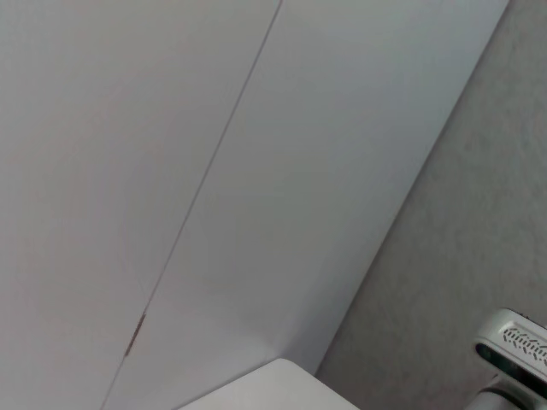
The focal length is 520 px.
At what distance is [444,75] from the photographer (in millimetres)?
971

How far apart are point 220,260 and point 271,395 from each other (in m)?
0.339

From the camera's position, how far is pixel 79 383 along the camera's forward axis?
18.74 inches

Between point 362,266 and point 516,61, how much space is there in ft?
1.763

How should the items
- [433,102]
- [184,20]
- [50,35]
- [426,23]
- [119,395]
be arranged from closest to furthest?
[50,35] < [184,20] < [119,395] < [426,23] < [433,102]

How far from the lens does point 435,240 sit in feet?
3.862

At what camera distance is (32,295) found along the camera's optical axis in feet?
1.235

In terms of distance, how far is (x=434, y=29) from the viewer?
80.4 cm

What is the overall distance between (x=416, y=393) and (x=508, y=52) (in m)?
0.778

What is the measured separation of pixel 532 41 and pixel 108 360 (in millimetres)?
1035

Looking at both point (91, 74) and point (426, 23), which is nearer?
point (91, 74)

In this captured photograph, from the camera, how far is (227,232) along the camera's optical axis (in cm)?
56.7

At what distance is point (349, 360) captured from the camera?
4.173ft

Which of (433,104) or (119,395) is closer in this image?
(119,395)

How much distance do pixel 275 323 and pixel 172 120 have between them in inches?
20.17

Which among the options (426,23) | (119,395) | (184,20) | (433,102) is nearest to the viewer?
(184,20)

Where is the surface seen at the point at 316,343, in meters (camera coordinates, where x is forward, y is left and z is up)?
(1.148, -0.107, -0.301)

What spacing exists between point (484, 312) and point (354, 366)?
0.331 metres

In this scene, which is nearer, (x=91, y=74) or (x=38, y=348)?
(x=91, y=74)

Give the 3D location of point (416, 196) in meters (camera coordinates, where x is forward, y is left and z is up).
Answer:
(1.192, -0.340, 0.024)

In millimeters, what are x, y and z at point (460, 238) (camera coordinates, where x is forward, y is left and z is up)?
(1155, -424, -69)

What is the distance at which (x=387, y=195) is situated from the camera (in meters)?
1.041

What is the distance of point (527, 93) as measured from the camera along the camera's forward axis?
1.092 meters
